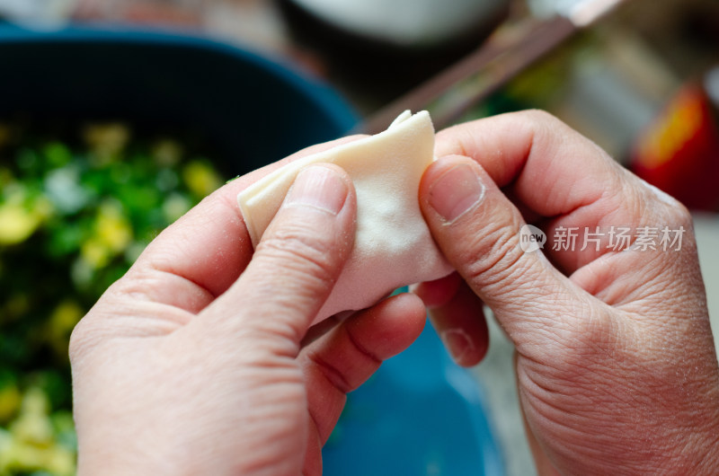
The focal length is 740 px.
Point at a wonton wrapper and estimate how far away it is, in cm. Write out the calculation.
Location: (377, 212)
Opposite edges: (356, 309), (403, 113)
Span in pixels = sqrt((403 - 356)^2 + (309 - 113)^2) = 202 px
Physical span ≈ 5.3 cm
Depth = focal length * physical span / span in pixels = 740 * 5.3 / 202 = 19.4 cm
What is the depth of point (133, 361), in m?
0.17
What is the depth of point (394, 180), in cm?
19.5
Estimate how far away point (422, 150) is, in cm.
19.6
